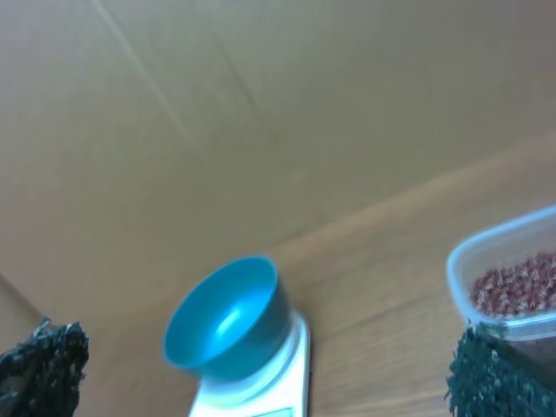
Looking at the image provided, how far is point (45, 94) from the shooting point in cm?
66.2

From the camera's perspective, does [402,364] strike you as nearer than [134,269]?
Yes

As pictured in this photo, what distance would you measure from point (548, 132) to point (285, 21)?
41.9cm

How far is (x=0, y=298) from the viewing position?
3.086 feet

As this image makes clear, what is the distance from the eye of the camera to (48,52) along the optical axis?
0.62 meters

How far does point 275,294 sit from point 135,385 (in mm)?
353

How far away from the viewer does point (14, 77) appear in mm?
656

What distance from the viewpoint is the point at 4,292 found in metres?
0.95

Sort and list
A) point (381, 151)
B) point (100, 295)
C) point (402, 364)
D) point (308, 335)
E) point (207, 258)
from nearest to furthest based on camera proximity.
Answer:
point (402, 364), point (308, 335), point (381, 151), point (207, 258), point (100, 295)

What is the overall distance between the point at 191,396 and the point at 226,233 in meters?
0.32

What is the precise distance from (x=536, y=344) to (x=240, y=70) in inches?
20.03

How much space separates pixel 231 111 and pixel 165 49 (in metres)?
0.14

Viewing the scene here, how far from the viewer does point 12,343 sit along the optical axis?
3.095ft

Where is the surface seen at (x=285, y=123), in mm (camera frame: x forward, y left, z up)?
(625, -12, 139)

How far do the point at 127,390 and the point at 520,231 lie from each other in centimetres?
60.3

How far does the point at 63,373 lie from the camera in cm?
8.3

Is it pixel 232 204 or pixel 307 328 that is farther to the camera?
pixel 232 204

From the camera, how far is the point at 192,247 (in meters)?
0.79

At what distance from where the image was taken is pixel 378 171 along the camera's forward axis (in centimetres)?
64.2

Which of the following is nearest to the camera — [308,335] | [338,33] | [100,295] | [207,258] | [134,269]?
[308,335]

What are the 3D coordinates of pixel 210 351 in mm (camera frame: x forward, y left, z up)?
(499, 89, -188)

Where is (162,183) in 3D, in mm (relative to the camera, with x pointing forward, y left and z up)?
(720, 220, 48)

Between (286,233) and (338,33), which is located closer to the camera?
(338,33)
